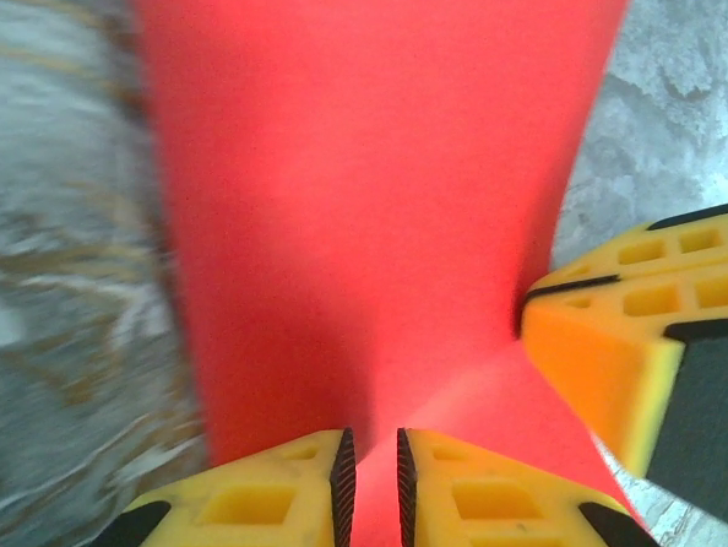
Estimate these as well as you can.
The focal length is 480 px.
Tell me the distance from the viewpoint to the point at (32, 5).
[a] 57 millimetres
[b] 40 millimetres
a
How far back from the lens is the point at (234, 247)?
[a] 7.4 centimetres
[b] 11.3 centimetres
a
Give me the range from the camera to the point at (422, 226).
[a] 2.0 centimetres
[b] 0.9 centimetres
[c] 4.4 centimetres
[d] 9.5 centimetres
d
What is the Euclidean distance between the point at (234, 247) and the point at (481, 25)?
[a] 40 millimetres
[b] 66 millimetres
b
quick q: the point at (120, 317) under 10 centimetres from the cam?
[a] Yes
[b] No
a
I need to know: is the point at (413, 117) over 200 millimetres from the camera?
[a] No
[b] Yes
a
